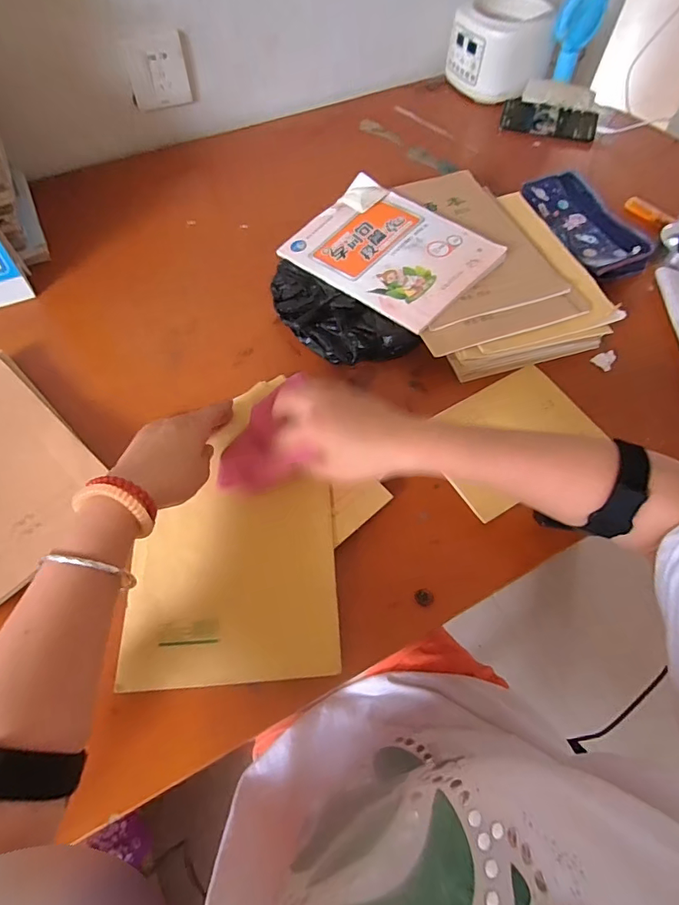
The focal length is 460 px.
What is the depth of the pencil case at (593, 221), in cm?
60.7
